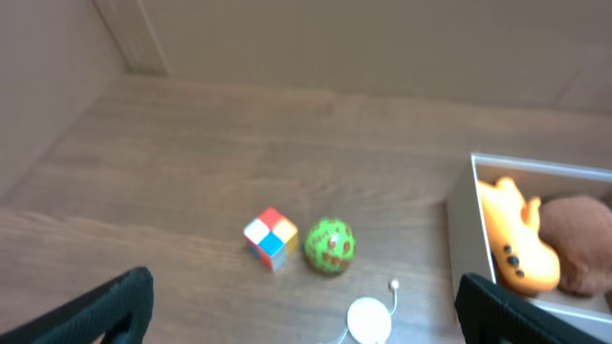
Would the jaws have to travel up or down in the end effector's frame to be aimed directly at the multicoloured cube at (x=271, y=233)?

In the gripper's frame, pointing straight at the multicoloured cube at (x=271, y=233) requires the gripper to move down.

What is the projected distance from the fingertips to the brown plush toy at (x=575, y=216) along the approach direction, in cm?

That'd be 24.0 cm.

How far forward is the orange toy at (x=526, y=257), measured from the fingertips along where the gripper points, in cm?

I'd say 21.0 cm.

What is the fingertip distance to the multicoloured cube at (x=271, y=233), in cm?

Approximately 30.8 cm.

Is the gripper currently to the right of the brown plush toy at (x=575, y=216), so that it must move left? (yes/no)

no

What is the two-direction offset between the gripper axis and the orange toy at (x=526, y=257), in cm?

In the gripper's frame, pointing the fingers straight at the orange toy at (x=526, y=257) calls for a shift of 25.7 cm to the right and 17.6 cm down.

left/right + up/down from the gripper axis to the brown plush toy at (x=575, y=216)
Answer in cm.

The alignment correction needed for the brown plush toy at (x=575, y=216) in the gripper's frame is 32.3 cm to the right and 13.8 cm down.

